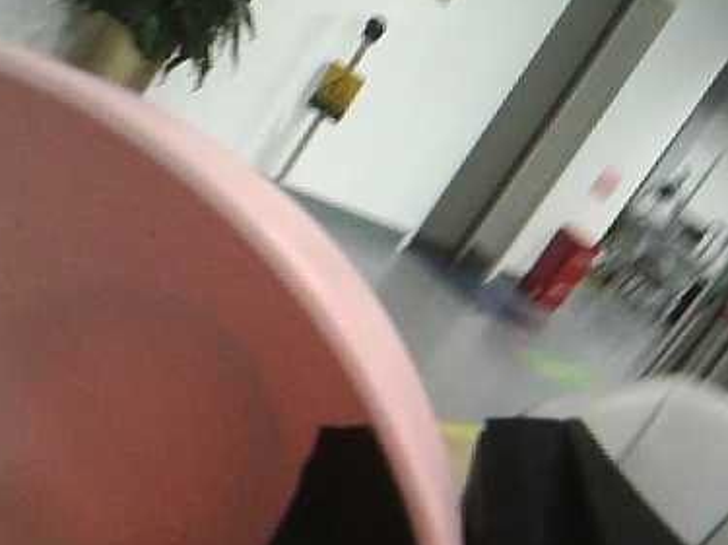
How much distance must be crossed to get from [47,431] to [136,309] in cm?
2.8

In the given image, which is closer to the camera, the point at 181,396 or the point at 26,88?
the point at 26,88

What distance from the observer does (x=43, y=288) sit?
5.91 inches

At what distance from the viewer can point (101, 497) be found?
16.1cm

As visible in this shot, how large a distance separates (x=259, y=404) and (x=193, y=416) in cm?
1.1

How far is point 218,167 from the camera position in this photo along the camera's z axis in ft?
0.342

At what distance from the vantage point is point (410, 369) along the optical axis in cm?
11.8

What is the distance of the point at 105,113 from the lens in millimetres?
101

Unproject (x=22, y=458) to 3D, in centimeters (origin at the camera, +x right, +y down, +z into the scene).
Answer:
(-5.5, 3.0, 16.2)

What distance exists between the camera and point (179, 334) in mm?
150

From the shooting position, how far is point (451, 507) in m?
0.101

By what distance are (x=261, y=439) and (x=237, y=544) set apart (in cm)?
1.9

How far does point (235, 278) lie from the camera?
0.137 m

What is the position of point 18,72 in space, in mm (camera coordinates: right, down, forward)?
(-36, -21, 102)

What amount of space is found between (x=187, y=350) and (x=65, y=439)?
27 mm

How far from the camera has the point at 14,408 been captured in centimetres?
15.9

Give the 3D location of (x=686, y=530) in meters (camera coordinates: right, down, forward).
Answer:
(0.383, 0.306, 1.130)

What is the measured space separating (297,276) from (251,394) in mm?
58

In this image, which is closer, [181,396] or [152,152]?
[152,152]

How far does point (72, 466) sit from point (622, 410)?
1.067m
